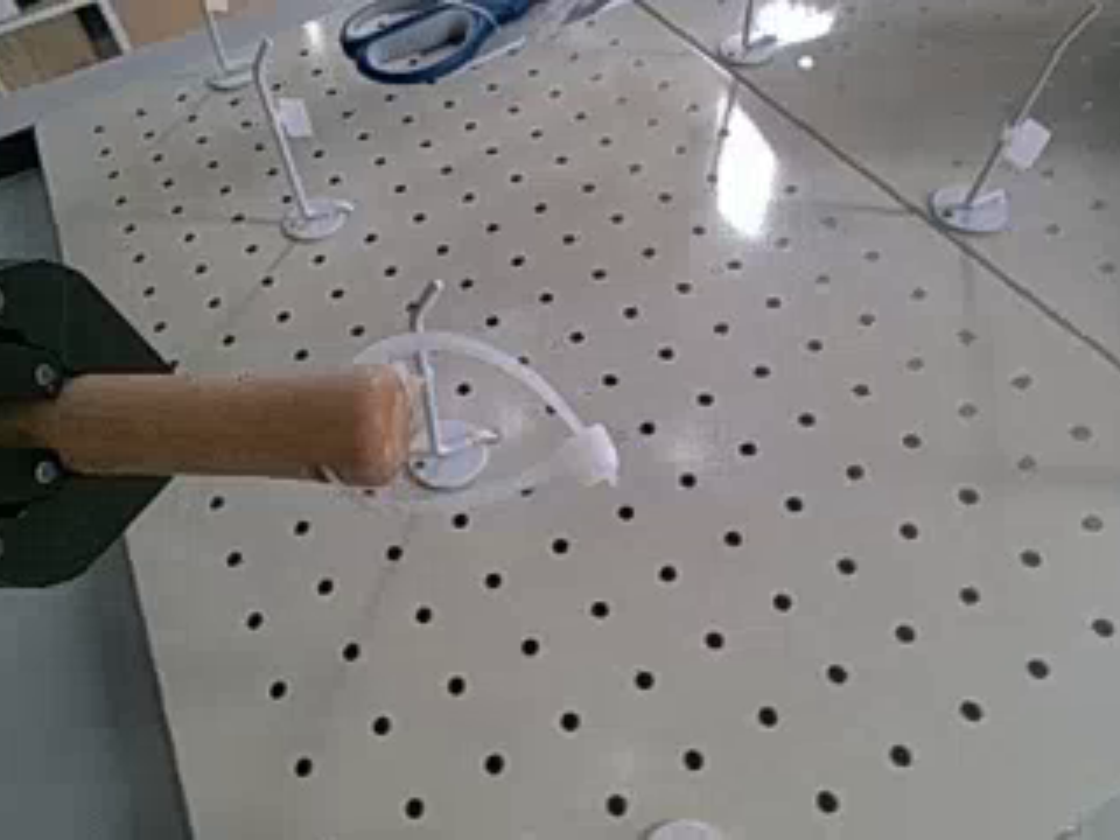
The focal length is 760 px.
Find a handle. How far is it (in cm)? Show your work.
Position in the image: (211, 428)
Edge pixels: (141, 376), (141, 474)
Span in the image = 474 - 376 = 98 px
Real span ≈ 1.5 cm
Depth = focal length * real span / span in the image = 760 * 1.5 / 98 = 11.6 cm
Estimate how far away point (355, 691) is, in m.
0.267
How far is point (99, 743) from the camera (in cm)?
29.3
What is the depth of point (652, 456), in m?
0.308
